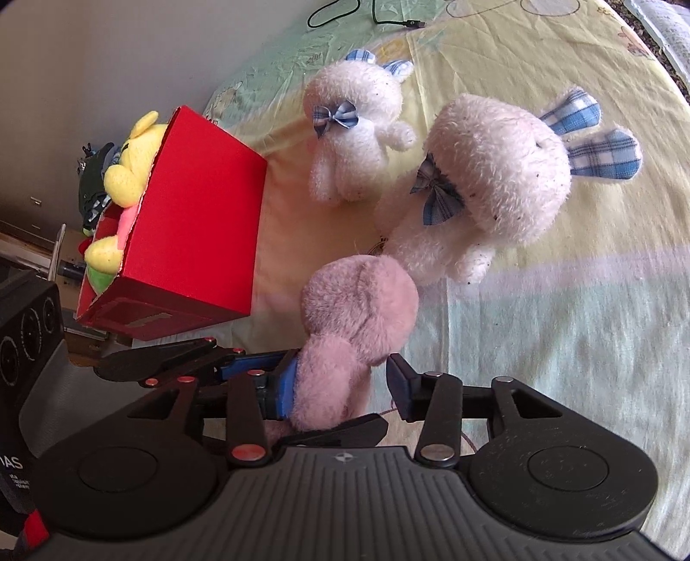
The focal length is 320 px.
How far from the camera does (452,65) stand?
23.6 centimetres

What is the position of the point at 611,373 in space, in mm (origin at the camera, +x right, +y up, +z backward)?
(134, -47, -115)

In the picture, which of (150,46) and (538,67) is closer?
(538,67)

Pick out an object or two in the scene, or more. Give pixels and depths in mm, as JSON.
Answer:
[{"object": "pink plush toy", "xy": [357, 311], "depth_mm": 136}, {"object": "yellow plush", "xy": [133, 164], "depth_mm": 230}, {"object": "red box", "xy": [199, 225], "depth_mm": 267}]

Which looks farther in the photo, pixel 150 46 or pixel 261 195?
pixel 150 46

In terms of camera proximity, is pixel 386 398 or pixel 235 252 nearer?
pixel 386 398

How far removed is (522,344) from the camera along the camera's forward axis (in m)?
0.151

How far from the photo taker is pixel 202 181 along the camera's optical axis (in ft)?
0.912

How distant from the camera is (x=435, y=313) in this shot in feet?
0.616

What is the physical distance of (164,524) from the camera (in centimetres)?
3.1

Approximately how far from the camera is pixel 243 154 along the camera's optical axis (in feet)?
1.099

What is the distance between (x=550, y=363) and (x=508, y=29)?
29.3 cm

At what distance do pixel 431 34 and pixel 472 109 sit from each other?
0.234m

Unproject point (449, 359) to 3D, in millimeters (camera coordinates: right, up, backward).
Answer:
(59, -46, -174)

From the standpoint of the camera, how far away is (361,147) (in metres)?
0.216

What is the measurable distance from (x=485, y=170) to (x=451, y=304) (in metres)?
0.084

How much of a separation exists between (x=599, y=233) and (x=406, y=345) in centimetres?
13.6

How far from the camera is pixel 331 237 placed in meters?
0.259
